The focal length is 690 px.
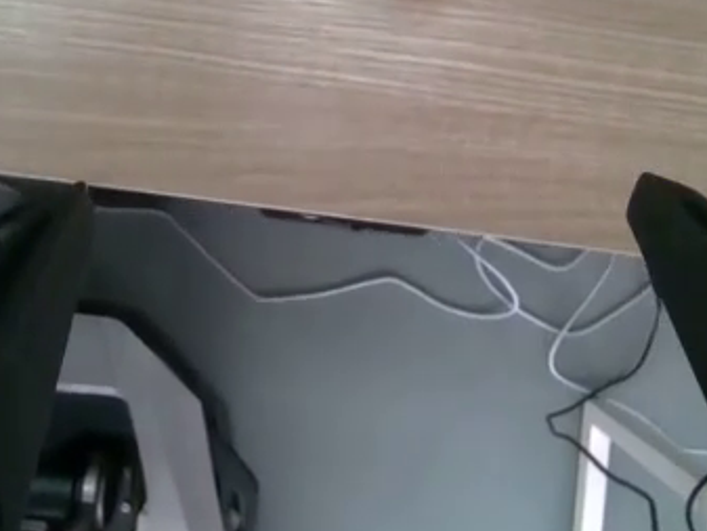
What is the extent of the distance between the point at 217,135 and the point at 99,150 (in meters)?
0.05

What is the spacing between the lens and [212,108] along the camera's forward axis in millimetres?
296

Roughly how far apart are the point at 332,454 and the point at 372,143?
831 millimetres

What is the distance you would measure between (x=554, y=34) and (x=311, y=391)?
80.9cm

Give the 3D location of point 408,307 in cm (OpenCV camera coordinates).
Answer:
(8.0, 6.2, 105.0)

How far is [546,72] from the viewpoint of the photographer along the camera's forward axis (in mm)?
312

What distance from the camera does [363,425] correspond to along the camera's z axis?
41.89 inches

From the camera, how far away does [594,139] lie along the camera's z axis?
318 mm

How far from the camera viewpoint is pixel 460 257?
1047mm

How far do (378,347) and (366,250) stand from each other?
0.488 feet

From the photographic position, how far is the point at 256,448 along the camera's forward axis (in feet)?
3.43

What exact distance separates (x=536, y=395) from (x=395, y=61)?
87.3cm

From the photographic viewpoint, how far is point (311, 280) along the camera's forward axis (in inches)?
40.39

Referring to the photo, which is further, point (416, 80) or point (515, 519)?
point (515, 519)

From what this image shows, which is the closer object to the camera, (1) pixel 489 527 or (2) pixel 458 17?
(2) pixel 458 17

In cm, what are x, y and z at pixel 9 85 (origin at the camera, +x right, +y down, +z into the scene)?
(-15.1, -7.9, 28.7)

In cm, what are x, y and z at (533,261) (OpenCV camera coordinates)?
(27.1, -0.8, 106.3)

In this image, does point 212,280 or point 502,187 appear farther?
point 212,280

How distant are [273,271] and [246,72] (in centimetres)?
73.2

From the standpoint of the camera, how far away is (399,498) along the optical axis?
3.561ft

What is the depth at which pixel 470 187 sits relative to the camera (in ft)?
1.02
